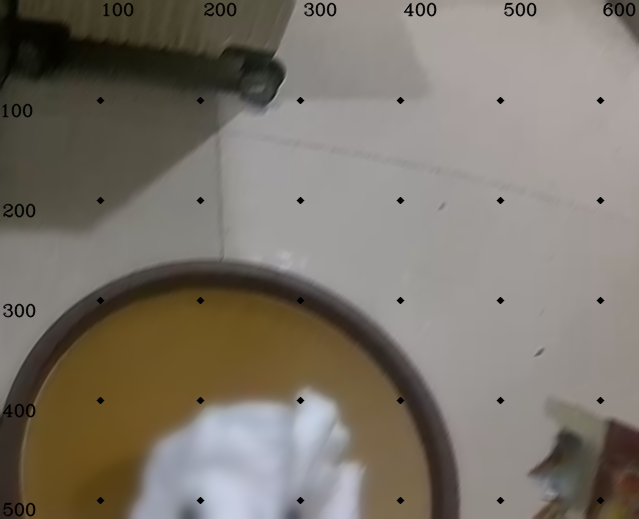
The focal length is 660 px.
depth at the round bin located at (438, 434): 36.5 cm.
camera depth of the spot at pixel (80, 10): 74.2 cm.
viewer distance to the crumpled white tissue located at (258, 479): 12.9 cm.
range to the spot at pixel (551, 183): 105.3 cm.
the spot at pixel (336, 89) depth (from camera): 98.1 cm.
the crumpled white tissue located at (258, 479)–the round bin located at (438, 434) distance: 25.6 cm.
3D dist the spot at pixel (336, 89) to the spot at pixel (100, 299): 71.6 cm.
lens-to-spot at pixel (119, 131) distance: 77.7 cm.
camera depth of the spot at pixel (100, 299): 33.7 cm.
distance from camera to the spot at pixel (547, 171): 106.9 cm.
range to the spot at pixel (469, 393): 73.1 cm.
